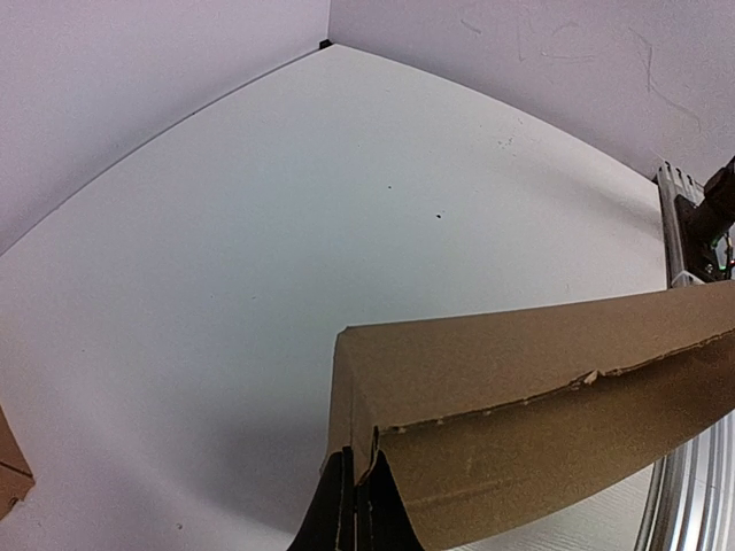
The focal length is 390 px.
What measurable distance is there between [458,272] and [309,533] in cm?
34.2

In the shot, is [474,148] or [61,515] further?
[474,148]

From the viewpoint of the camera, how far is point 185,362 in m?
0.294

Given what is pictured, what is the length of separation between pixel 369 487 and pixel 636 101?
0.757 metres

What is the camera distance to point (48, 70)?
0.310 metres

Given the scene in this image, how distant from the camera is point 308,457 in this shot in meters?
0.259

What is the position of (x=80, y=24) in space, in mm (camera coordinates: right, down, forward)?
(-320, -283, 314)

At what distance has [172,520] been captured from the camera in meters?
0.215

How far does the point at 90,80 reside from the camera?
14.48 inches

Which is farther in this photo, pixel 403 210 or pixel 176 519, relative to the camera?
pixel 403 210

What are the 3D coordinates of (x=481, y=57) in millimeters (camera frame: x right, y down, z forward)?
(237, -400, 645)

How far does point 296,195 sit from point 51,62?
34.2cm

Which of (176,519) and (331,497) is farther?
(176,519)

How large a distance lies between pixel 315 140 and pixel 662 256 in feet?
1.689

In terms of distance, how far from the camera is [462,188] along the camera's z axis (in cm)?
46.5

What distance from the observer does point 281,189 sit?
433 mm

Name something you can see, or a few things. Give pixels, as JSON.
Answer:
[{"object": "paper box", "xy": [516, 390]}]

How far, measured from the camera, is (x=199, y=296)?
335mm
